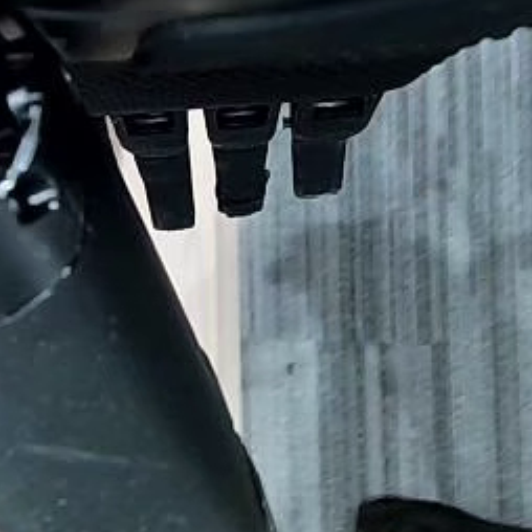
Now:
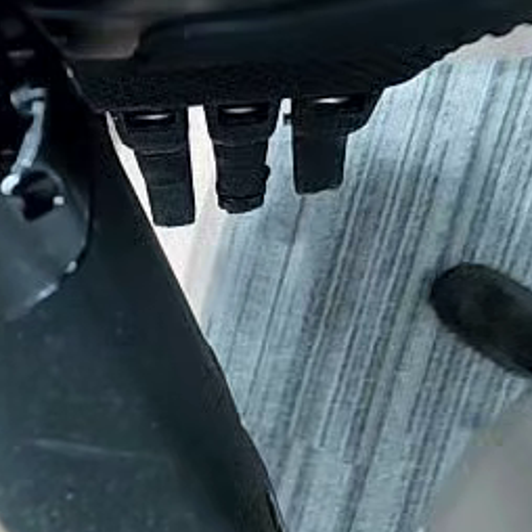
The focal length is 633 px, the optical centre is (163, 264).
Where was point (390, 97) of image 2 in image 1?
hidden
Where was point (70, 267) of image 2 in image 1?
moved
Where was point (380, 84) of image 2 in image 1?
on the gripper
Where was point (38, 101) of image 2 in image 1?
on the gripper
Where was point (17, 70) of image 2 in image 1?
on the gripper
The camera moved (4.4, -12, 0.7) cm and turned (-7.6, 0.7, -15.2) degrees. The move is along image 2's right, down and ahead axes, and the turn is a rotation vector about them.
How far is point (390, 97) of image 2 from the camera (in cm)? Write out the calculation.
Match in image 1: hidden, so can't triangulate
Estimated depth ~ 61.2 cm
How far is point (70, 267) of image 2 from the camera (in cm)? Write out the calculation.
Match in image 1: it moved, so can't triangulate
Estimated depth ~ 6.3 cm
